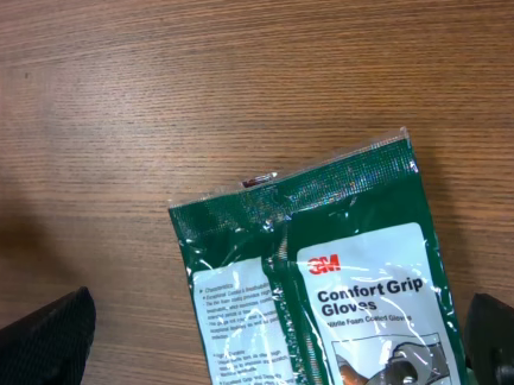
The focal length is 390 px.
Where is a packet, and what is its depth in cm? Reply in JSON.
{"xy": [322, 297], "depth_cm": 18.5}
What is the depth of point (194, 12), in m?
0.238
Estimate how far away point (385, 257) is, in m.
0.176
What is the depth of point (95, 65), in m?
0.252
